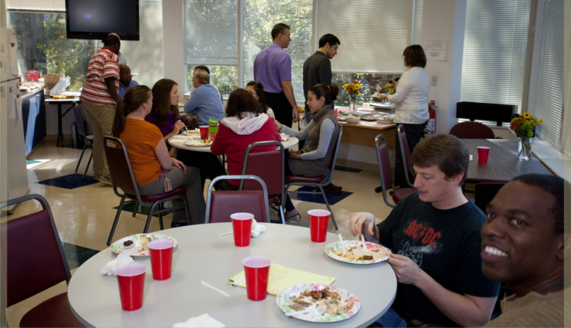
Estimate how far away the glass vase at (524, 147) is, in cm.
325.0
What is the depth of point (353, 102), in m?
5.809
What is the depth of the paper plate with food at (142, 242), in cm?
160.5
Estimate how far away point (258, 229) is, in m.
1.772
